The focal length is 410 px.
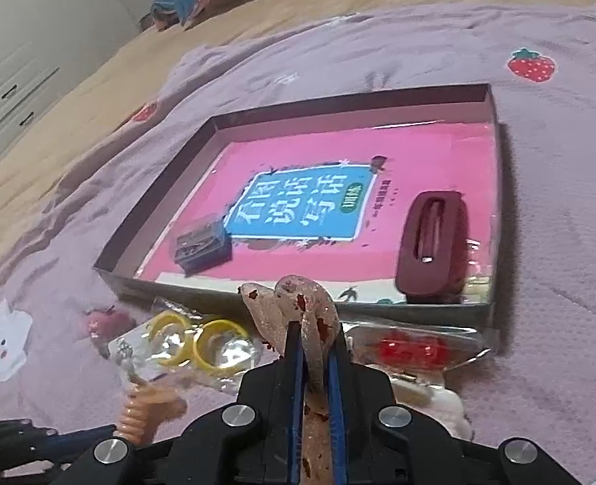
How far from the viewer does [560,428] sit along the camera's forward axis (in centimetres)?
15.3

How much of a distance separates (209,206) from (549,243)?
0.294m

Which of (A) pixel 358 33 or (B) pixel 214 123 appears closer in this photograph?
(B) pixel 214 123

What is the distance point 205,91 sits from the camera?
0.609 m

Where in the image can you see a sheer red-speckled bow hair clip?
[302,313]

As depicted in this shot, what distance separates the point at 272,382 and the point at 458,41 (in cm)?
50.7

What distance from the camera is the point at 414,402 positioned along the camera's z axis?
172 mm

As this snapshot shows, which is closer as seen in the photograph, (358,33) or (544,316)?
(544,316)

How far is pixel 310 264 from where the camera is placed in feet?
0.939

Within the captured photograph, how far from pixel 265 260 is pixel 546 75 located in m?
0.342

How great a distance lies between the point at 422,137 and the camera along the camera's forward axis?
0.342 metres

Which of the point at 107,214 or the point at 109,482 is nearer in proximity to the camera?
the point at 109,482

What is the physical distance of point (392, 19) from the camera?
566 millimetres

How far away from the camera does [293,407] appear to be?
83mm

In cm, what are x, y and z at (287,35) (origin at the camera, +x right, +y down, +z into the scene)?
(-2.1, -35.9, 64.8)

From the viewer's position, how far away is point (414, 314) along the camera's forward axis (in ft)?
0.630

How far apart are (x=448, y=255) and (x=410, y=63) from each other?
32.3 cm

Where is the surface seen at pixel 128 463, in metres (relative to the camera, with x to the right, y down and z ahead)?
(-0.031, 0.040, 0.063)
